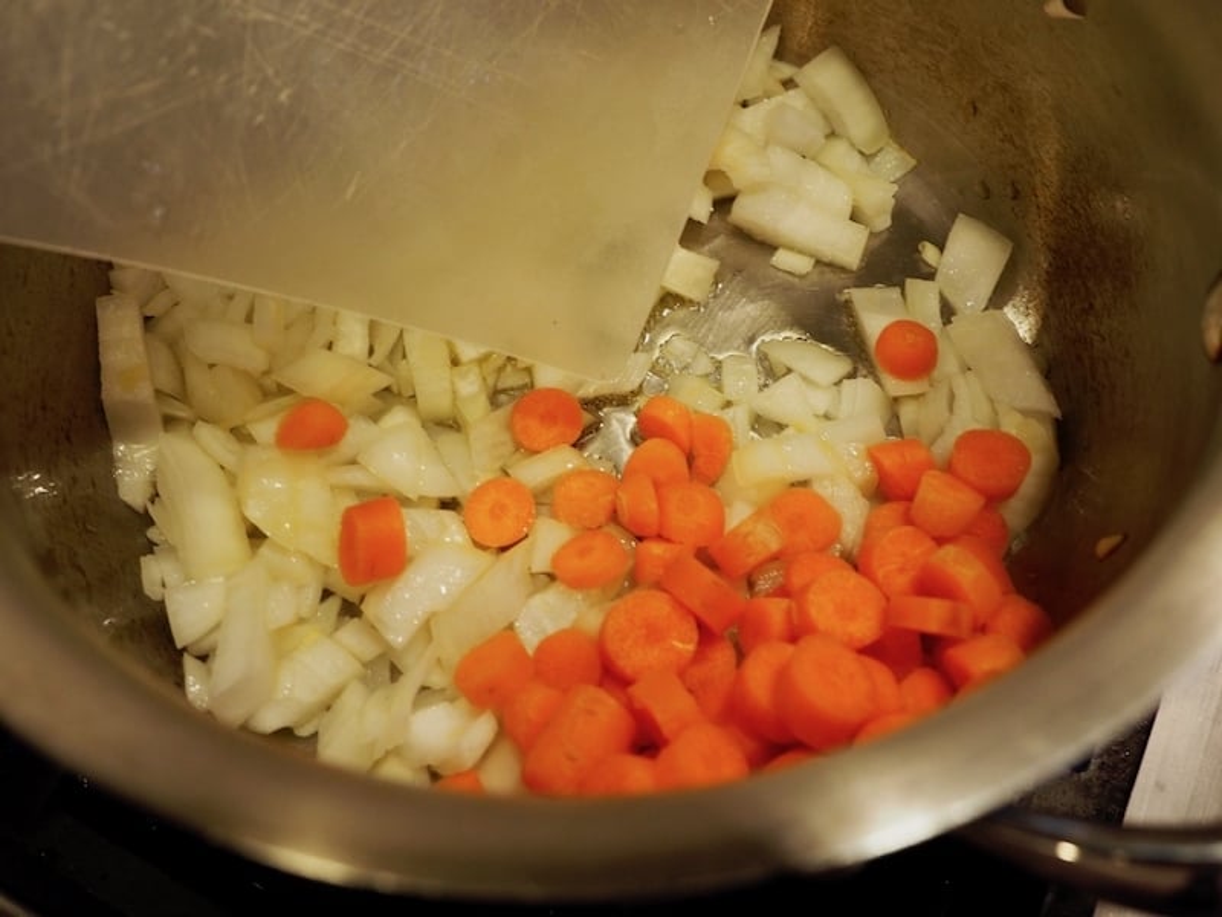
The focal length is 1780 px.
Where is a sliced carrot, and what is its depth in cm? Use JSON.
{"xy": [825, 693], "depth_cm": 34.4}
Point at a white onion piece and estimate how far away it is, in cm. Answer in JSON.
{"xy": [129, 398], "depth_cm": 39.8}
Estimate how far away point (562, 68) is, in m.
0.402
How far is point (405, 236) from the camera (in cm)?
38.4
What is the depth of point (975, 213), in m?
0.447
